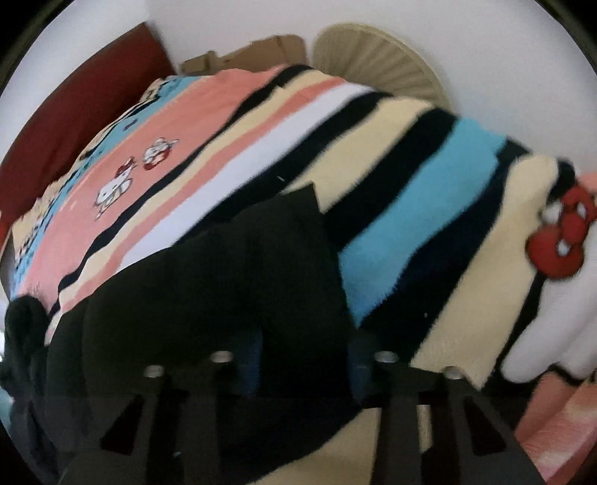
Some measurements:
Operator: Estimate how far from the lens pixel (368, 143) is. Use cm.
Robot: The camera is 18.1 cm from pixel (368, 143).
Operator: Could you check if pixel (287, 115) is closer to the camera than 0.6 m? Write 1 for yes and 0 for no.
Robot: 1
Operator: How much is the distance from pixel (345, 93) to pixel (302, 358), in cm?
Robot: I'd say 28.3 cm.
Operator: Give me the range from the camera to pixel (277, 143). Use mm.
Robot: I'd estimate 222 mm.
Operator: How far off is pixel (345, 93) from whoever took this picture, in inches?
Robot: 9.1 in from the camera.
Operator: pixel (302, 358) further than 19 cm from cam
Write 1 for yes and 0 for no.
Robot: 0
